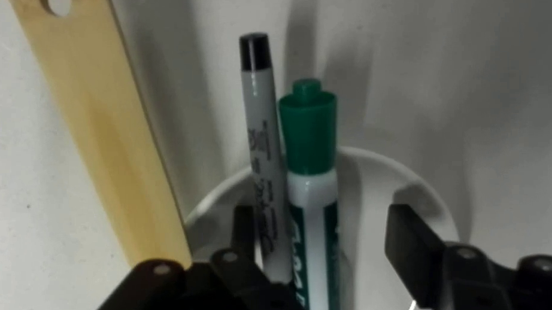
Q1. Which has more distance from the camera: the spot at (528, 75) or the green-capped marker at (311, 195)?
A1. the spot at (528, 75)

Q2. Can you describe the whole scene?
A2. Two markers, one with a black cap and one with a green cap, are next to each other in front of a round white object on a pale surface. A flat, light tan piece with a hole near its end lies on the left. Black gripper fingers reach in from the bottom, and soft shadows fall across the background.

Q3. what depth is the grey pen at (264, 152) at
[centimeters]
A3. 15cm

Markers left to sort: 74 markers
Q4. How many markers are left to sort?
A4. 74 markers

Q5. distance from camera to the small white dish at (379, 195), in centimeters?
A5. 18cm

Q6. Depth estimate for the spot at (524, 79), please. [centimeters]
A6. 19cm

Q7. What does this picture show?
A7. Two capped markers stand side by side over a round white object, with black gripper fingers at the bottom edge.

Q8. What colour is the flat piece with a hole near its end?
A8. Light yellowish tan

